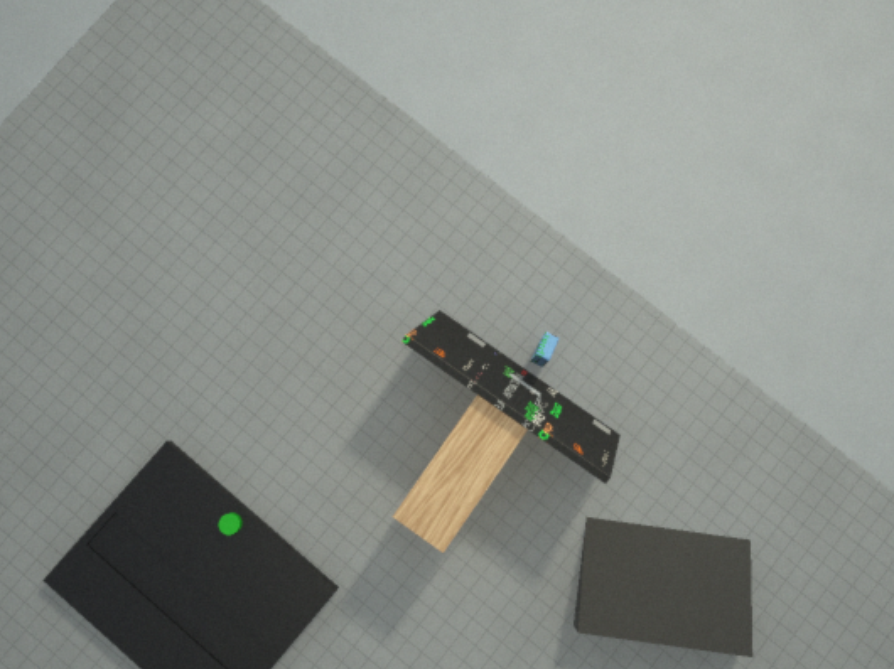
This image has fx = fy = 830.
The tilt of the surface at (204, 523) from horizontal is 0 degrees.
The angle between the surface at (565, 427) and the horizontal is 64 degrees.
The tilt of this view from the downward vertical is 8 degrees.
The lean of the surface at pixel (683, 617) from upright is 71 degrees.
